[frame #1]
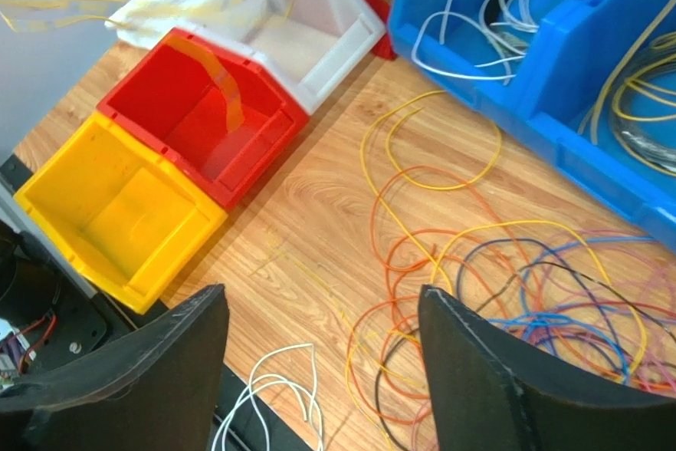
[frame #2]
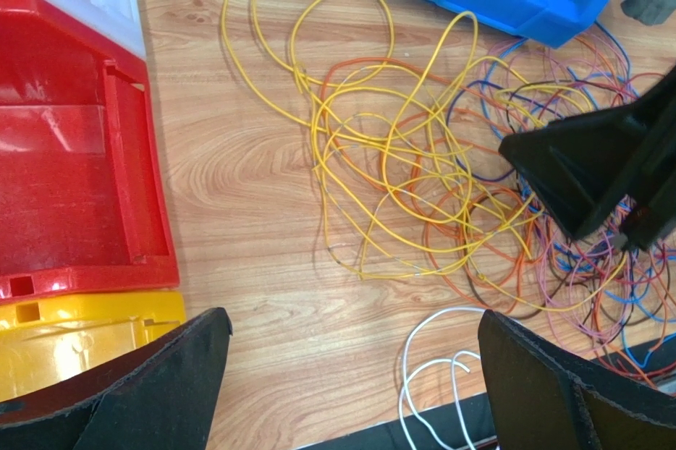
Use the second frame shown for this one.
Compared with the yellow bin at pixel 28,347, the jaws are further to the right in the image.
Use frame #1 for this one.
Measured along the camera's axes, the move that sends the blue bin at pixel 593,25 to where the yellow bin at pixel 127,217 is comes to 39.4 centimetres left, 12.0 centimetres down and 20.1 centimetres forward.
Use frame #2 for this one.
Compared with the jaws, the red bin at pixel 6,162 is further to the left in the image.
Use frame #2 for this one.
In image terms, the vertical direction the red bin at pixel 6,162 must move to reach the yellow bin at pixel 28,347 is down.
